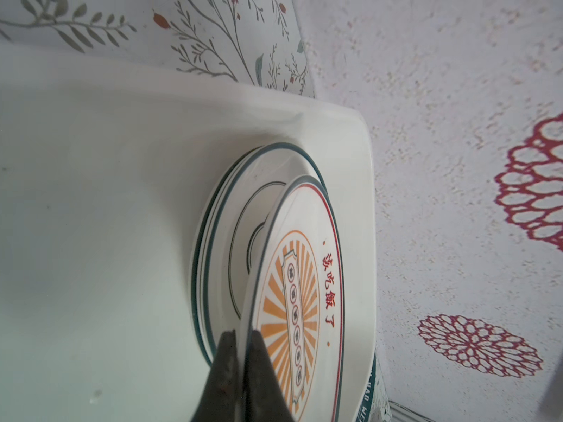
From where the picture was taken, the spot at pixel 61,192 is about 88 mm away.
The photo places the spot at pixel 345,178 at a depth of 243 mm.
Looking through the camera, the spot at pixel 64,263 is about 91 mm away.
From the lens, the spot at pixel 396,277 is about 508 mm away.
Relative to the camera, the spot at pixel 361,197 sits at a depth of 249 mm.
The distance between the lens and the spot at pixel 503,205 is 344 mm.
The spot at pixel 381,24 appears at a camera distance of 272 mm.
